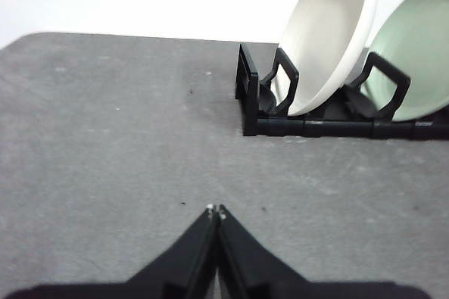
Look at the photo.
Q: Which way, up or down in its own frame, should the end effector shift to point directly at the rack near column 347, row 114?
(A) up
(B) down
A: B
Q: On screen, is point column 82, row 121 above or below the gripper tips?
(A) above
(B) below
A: A
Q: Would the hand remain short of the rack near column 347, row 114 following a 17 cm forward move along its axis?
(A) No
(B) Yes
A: B
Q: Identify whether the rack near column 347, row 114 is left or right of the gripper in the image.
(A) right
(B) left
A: A
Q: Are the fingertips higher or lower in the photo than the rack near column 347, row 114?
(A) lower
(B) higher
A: A
